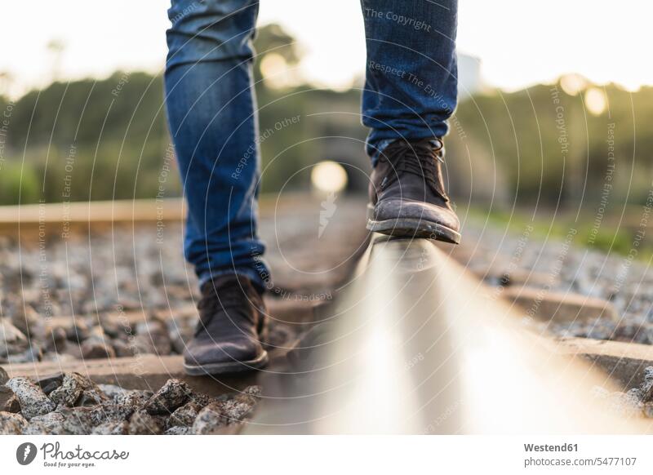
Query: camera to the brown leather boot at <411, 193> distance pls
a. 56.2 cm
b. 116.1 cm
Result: b
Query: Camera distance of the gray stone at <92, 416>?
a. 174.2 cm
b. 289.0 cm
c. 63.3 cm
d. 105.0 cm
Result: d
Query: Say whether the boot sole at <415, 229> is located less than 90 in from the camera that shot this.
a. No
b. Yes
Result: b
